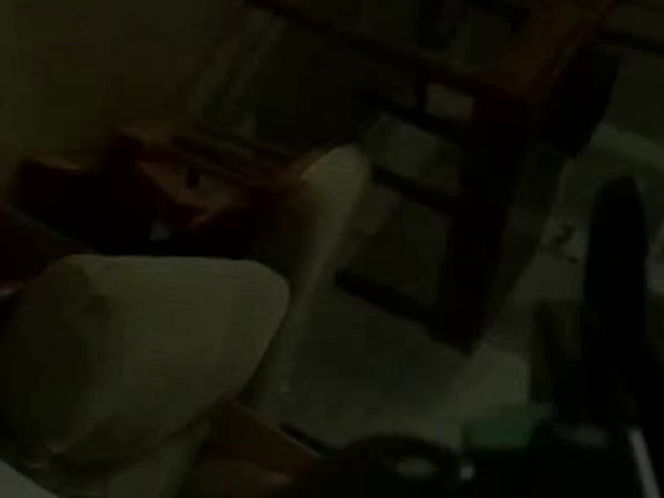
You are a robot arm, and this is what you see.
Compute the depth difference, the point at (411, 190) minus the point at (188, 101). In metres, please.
0.65
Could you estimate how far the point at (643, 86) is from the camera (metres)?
3.14
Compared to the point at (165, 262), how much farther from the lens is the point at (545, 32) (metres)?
0.88
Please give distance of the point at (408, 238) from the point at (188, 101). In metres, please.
0.82
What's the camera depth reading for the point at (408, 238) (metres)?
2.76
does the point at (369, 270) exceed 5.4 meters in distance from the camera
No.
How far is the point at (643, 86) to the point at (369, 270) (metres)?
0.97
